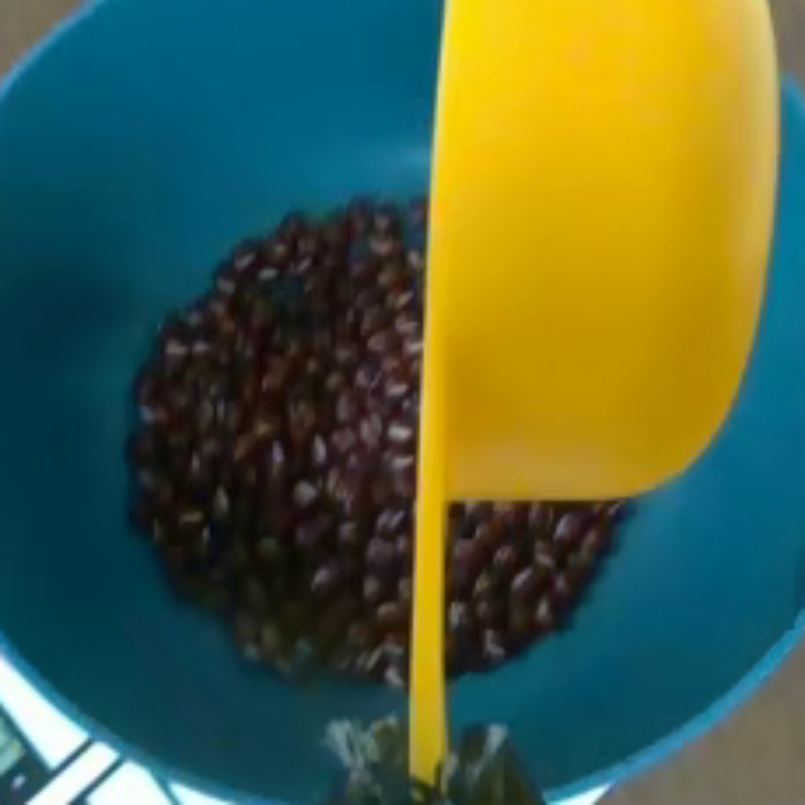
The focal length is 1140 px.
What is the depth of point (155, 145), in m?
0.240
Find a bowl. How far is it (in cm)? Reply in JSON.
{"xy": [215, 106], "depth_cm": 24.3}
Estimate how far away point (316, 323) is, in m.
0.256
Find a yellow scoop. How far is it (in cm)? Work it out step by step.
Pixel: (603, 201)
Edges: (429, 323), (750, 344)
Size in the image = √((750 - 429)² + (344 - 323)²) = 322 px
Real size ≈ 3.1 cm
Distance from the camera = focal length · real size / size in the image = 1140 · 3.1 / 322 = 11.0 cm
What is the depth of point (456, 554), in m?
0.239
